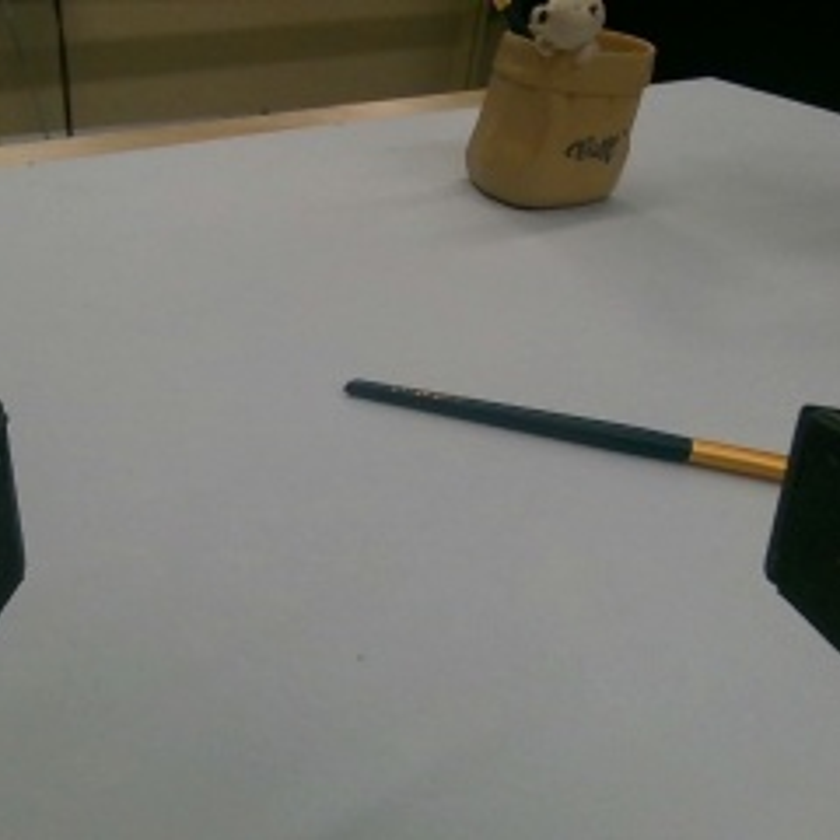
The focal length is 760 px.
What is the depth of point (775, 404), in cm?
27.0
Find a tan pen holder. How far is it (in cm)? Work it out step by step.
Pixel: (558, 120)
Edges: (486, 95), (627, 136)
Size in pixels = √((627 - 486)² + (136 - 95)²) = 147 px
True size ≈ 7.5 cm
Depth = focal length · true size / size in pixels = 760 · 7.5 / 147 = 38.8 cm
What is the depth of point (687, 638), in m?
0.185
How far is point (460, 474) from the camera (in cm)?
22.8
